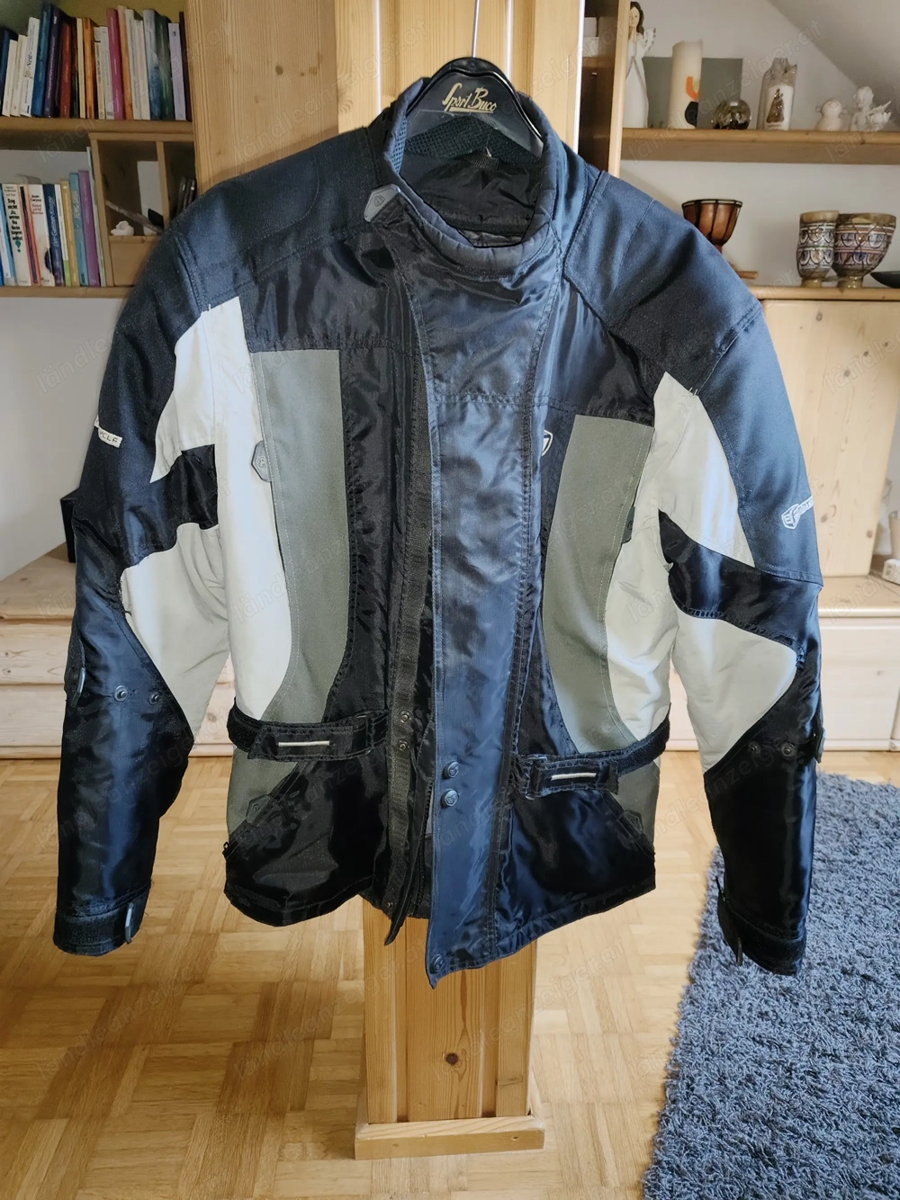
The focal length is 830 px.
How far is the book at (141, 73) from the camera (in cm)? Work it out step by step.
Edges: (136, 16), (142, 119)
Real size ≈ 23.8 cm
Size in pixels = √((142 − 136)² + (119 − 16)²) = 103 px
Distance from the camera = focal length × real size / size in pixels = 830 × 23.8 / 103 = 191.8 cm
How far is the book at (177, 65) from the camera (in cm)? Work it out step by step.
Edges: (173, 22), (181, 120)
Real size ≈ 22.7 cm
Size in pixels = √((181 − 173)² + (120 − 22)²) = 98 px
Distance from the camera = focal length × real size / size in pixels = 830 × 22.7 / 98 = 192.3 cm
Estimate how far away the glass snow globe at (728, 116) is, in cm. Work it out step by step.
Edges: (712, 115), (750, 115)
Real size ≈ 9.3 cm
Size in pixels = 750 − 712 = 38 px
Distance from the camera = focal length × real size / size in pixels = 830 × 9.3 / 38 = 203.1 cm
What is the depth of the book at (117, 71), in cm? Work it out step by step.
Edges: (112, 8), (119, 120)
Real size ≈ 26.2 cm
Size in pixels = √((119 − 112)² + (120 − 8)²) = 112 px
Distance from the camera = focal length × real size / size in pixels = 830 × 26.2 / 112 = 194.2 cm
